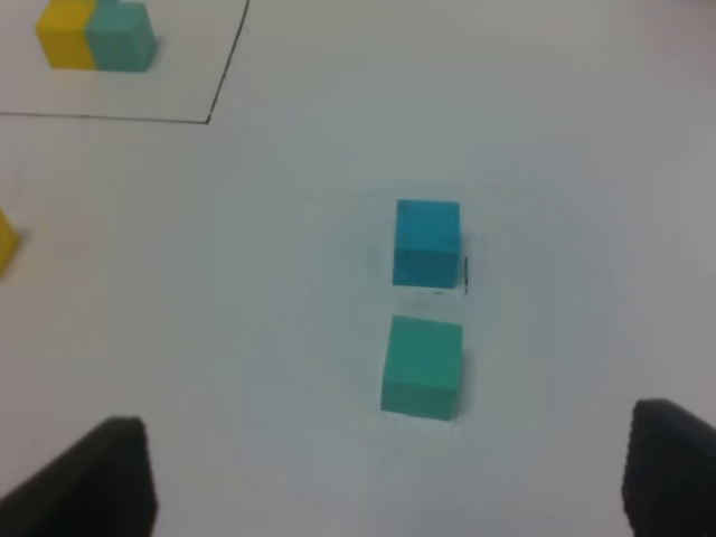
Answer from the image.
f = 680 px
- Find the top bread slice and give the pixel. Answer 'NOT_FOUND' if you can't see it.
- NOT_FOUND
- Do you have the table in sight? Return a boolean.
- true
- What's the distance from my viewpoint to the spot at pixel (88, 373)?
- 39.7 cm
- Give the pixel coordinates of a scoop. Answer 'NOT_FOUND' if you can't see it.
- NOT_FOUND
